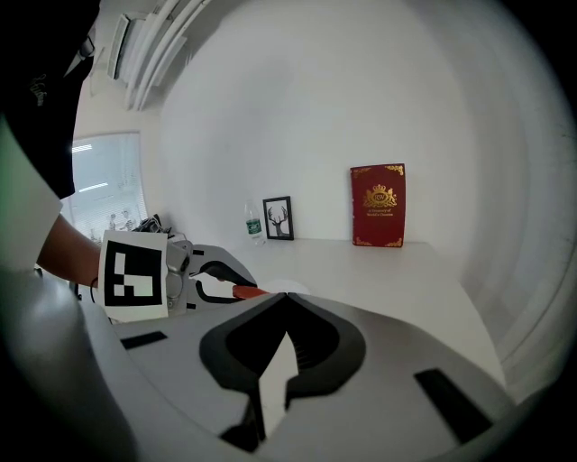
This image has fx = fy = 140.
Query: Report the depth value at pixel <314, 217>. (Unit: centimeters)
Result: 55.9
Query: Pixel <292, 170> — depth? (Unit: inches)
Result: 21.5
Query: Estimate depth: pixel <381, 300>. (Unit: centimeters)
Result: 21.6
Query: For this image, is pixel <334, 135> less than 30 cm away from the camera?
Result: No.
